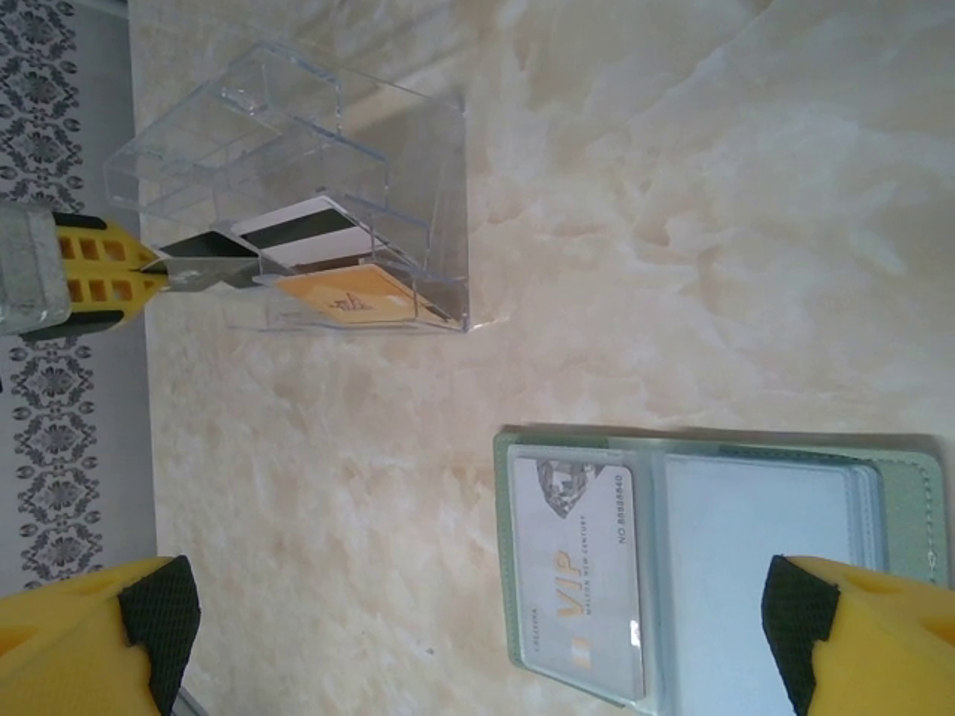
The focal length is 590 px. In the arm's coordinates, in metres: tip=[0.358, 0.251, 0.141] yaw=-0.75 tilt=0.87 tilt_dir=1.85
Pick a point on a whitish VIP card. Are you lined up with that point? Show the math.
Whitish VIP card: pixel (575, 573)
Where the gripper would land, going straight down: (763, 466)
Gap right in the image ≈ -0.068 m
Gap up in the image ≈ -0.051 m
Image right, in the arm's axes = (cos(yaw), sin(yaw)) = (cos(-0.75), sin(-0.75)) = (0.732, -0.682)
Image up, in the arm's axes = (-sin(yaw), cos(yaw)) = (0.682, 0.732)
Move = gap right · image right + gap up · image up = -0.068 · (0.732, -0.682) + (-0.051) · (0.682, 0.732) = (-0.085, 0.009) m
Goal = tip + move = (0.358, 0.251) + (-0.085, 0.009) = (0.273, 0.260) m
Distance to move = √((-0.085)² + 0.009²) = 0.085 m
Lined up (within 0.02 m)? 0.085 ≥ 0.02, so no
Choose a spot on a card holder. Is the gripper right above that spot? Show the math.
Card holder: pixel (716, 567)
Where the gripper would land, going straight down: (763, 466)
Gap right in the image ≈ -0.014 m
Gap up in the image ≈ -0.035 m
Image right, in the arm's axes = (cos(yaw), sin(yaw)) = (cos(-0.75), sin(-0.75)) = (0.732, -0.682)
Image up, in the arm's axes = (-sin(yaw), cos(yaw)) = (0.682, 0.732)
Move = gap right · image right + gap up · image up = -0.014 · (0.732, -0.682) + (-0.035) · (0.682, 0.732) = (-0.034, -0.016) m
Goal = tip + move = (0.358, 0.251) + (-0.034, -0.016) = (0.324, 0.235) m
Distance to move = √((-0.034)² + (-0.016)²) = 0.038 m
Lined up (within 0.02 m)? 0.038 ≥ 0.02, so no
